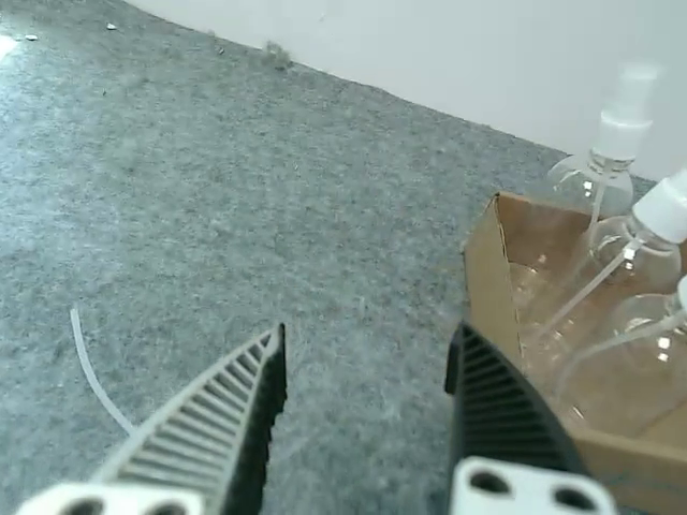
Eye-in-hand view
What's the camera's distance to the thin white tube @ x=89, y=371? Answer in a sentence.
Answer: It's roughly 21.9 cm from the lens.
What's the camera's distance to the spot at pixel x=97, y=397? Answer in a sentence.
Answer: It's roughly 21.2 cm from the lens.
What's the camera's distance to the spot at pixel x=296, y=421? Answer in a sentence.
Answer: It's roughly 22.0 cm from the lens.
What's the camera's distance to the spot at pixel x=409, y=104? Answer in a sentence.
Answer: It's roughly 45.0 cm from the lens.
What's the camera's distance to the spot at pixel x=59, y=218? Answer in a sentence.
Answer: It's roughly 27.7 cm from the lens.
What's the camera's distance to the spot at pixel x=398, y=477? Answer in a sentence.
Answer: It's roughly 21.2 cm from the lens.
